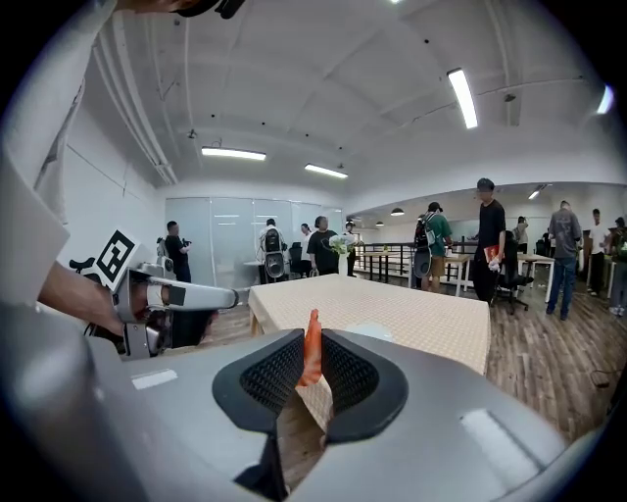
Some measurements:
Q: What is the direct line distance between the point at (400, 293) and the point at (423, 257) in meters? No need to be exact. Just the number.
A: 1.6
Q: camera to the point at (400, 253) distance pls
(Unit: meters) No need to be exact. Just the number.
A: 3.6
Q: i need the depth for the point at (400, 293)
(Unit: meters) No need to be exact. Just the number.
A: 0.8
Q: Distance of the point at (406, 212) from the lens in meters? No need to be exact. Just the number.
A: 5.6
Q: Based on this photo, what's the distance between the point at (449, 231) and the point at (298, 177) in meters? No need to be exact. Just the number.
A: 3.9
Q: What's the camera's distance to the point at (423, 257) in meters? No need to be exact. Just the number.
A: 1.9
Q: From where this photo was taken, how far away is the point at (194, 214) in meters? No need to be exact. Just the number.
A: 2.8
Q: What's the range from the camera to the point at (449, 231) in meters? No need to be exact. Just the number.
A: 1.7
